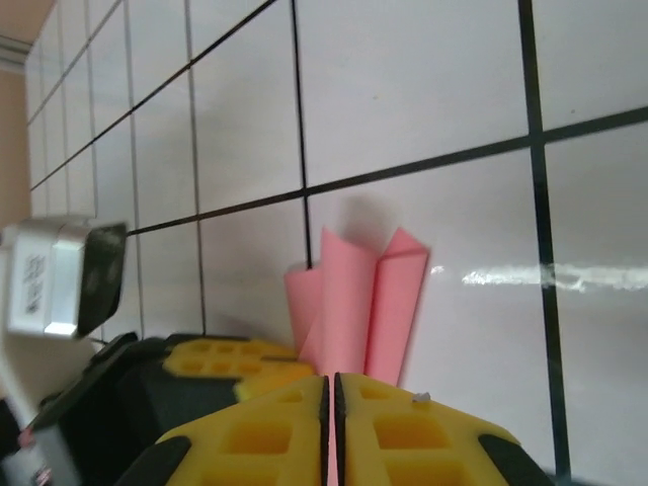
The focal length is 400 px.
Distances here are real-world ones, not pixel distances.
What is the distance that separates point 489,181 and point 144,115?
277 mm

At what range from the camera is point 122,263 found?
17.4cm

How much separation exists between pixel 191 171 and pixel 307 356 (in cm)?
14.8

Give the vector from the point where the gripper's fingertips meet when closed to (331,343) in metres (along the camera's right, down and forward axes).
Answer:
(0.001, 0.006, 0.073)

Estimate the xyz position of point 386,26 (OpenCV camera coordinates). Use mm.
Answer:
(24, -85, 153)

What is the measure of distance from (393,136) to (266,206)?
0.081 metres

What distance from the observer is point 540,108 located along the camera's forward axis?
11.7 centimetres

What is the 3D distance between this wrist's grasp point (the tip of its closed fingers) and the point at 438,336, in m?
0.062

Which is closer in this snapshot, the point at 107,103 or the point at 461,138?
the point at 461,138

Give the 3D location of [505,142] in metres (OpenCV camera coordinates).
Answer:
(0.057, -0.033, 0.124)

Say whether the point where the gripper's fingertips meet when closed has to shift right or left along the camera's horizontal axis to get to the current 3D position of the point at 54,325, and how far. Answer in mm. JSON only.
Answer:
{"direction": "left", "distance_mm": 96}

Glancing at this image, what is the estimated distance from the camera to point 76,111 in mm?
432

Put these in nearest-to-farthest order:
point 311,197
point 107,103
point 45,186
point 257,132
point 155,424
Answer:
point 155,424 → point 311,197 → point 257,132 → point 107,103 → point 45,186

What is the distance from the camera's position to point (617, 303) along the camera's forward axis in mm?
105

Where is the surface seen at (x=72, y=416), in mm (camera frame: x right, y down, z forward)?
(-83, 56, 131)

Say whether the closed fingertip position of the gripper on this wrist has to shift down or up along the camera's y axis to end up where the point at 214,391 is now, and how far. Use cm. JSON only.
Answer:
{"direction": "down", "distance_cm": 2.0}

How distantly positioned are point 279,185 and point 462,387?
12.2 centimetres

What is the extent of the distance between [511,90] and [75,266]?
153 mm

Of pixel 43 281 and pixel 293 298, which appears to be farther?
pixel 293 298

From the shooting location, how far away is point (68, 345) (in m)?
0.166

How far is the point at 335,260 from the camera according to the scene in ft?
0.531

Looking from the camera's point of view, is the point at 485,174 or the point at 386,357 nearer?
the point at 485,174

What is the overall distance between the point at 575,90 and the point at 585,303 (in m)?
0.059

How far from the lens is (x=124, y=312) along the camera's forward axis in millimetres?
349

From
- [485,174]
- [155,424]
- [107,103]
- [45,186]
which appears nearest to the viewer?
[485,174]

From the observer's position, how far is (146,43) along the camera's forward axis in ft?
0.998

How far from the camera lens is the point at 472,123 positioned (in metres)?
0.131
